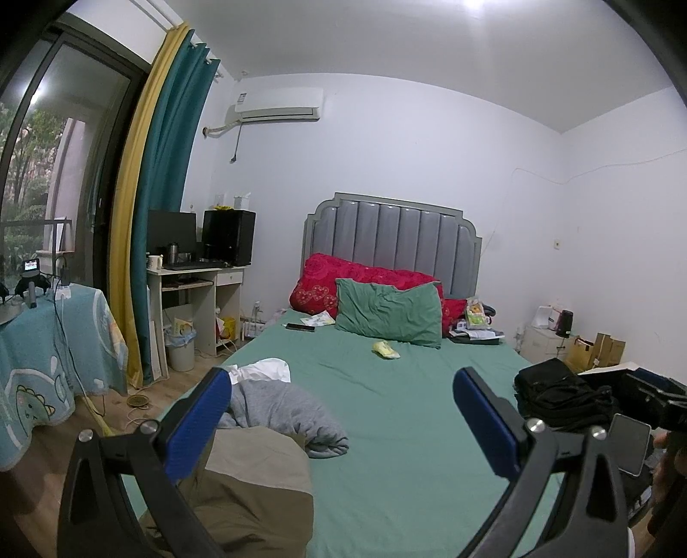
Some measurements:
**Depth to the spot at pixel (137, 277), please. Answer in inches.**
Approx. 49 inches

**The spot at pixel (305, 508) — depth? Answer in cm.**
Approx. 31 centimetres

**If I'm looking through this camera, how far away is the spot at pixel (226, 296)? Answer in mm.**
Approx. 2117 millimetres

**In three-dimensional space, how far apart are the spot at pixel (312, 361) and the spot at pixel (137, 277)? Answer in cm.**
Approx. 119 centimetres

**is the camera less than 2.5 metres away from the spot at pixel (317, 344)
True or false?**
True

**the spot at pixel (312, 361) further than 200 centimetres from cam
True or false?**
False

